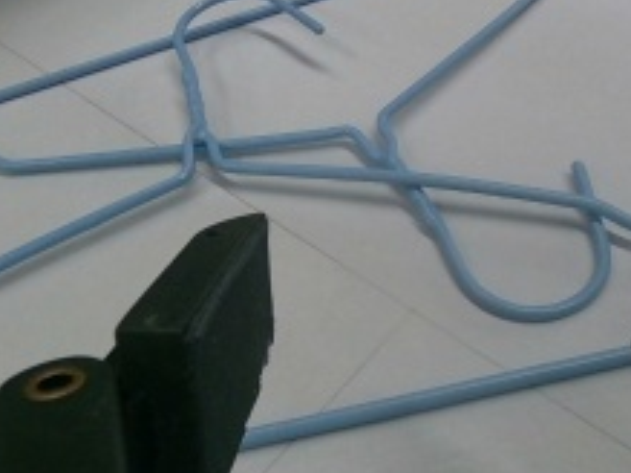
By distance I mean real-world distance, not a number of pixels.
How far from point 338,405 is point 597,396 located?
2.70 inches

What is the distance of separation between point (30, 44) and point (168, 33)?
2.50 inches

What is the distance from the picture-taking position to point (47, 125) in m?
0.264

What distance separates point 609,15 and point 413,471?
21.5 cm

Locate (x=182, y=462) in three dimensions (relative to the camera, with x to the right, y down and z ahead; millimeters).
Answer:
(-14, 25, 73)

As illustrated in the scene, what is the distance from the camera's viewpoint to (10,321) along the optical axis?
204mm

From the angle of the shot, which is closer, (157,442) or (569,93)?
(157,442)

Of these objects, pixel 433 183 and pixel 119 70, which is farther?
pixel 119 70

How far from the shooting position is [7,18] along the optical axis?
0.321 meters

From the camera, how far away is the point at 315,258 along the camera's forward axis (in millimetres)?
200

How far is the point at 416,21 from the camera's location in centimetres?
27.6

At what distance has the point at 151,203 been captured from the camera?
0.746 feet

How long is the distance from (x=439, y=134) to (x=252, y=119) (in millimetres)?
73

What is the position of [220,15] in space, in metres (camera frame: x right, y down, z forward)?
(-0.043, -0.103, 0.300)

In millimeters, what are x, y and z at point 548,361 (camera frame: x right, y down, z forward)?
(64, 34, 165)

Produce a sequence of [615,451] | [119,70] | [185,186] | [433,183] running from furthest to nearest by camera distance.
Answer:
[119,70] → [185,186] → [433,183] → [615,451]

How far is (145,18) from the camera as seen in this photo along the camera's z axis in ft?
1.006

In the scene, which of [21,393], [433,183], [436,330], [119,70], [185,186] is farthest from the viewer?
[119,70]

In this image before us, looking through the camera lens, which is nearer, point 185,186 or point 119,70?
point 185,186

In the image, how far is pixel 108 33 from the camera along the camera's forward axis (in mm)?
302

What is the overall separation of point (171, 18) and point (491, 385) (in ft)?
0.756

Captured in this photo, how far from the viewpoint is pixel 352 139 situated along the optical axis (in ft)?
0.762
